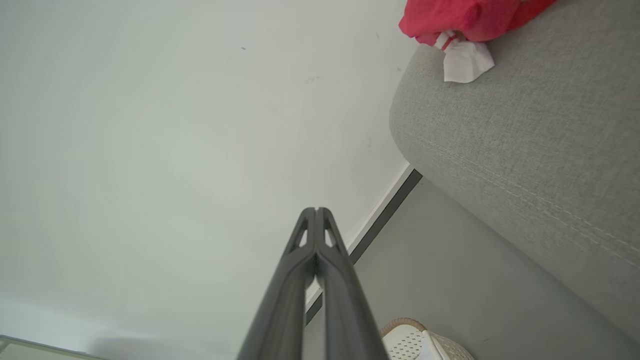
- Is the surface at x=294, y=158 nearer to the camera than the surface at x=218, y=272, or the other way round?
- The surface at x=294, y=158
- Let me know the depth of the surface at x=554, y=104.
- 15.9cm
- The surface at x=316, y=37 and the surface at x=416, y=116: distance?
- 36.5cm
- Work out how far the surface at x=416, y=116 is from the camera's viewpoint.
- 32.3cm
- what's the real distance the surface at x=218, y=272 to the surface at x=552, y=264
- 81.7cm
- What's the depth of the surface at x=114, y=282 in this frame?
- 75.7cm
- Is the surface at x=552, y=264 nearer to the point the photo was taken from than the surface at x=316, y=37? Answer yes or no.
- Yes
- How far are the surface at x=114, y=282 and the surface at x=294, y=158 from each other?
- 69.9cm
